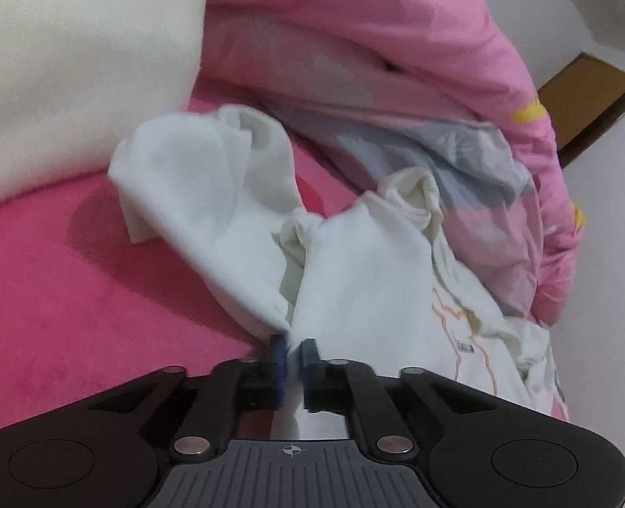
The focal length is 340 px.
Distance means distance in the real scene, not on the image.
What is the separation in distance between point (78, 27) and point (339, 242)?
0.590 feet

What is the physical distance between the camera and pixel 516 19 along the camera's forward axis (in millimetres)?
1802

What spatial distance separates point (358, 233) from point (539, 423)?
0.575ft

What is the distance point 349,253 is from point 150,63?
0.506ft

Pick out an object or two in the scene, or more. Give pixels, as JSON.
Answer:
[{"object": "white sweatshirt", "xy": [365, 284]}]

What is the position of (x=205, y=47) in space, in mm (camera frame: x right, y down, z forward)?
(-89, -179, 245)

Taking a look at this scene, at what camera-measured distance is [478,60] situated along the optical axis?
0.935 ft

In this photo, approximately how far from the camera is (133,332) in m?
0.116

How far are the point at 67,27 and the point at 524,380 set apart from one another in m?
0.588

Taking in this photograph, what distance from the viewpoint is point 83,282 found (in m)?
0.111

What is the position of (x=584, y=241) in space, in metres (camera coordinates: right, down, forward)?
(1.470, -0.078, 1.399)

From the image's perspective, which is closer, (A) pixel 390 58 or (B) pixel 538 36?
(A) pixel 390 58

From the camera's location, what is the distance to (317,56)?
0.891 feet

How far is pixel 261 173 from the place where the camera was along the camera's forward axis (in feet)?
0.633

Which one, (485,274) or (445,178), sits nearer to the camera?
(445,178)

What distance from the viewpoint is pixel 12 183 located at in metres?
0.096

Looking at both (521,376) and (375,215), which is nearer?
(375,215)

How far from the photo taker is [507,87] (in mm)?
315
